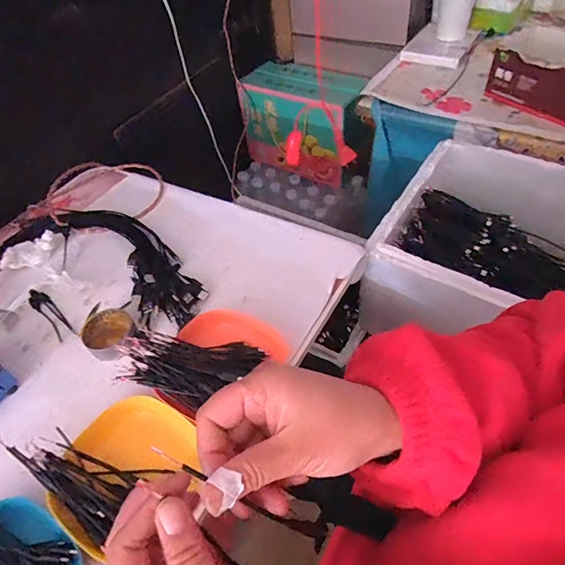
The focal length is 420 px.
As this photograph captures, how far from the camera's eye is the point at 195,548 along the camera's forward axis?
0.700 ft

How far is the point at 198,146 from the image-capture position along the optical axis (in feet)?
3.436

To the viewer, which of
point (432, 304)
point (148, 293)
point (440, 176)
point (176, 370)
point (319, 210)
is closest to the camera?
point (176, 370)

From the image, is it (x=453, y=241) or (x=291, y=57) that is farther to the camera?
(x=291, y=57)

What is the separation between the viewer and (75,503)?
0.402 meters

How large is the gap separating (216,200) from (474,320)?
45.3 cm

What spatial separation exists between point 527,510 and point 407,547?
0.358ft

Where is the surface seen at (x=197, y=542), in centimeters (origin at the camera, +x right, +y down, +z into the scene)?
(-4.4, 13.3, 21.5)

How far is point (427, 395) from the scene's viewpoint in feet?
0.824

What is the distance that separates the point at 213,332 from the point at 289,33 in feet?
3.028

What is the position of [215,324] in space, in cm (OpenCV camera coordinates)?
(-8.4, 5.3, 52.5)

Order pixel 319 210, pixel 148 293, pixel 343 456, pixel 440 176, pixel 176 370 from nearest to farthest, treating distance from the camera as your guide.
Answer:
pixel 343 456 → pixel 176 370 → pixel 148 293 → pixel 440 176 → pixel 319 210

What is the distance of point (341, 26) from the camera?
3.384 ft

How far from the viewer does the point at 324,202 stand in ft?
3.712

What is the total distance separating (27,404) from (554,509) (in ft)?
1.743

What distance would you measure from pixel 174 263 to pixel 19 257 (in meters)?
0.251

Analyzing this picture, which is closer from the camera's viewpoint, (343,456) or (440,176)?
(343,456)

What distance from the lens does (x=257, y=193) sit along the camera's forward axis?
115.9 centimetres

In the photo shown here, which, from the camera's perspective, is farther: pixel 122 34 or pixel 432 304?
pixel 122 34

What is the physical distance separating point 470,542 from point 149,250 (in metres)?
0.529

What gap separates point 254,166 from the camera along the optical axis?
1.250 metres

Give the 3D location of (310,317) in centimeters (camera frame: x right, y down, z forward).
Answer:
(3.6, 4.5, 54.4)

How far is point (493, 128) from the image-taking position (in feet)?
2.466
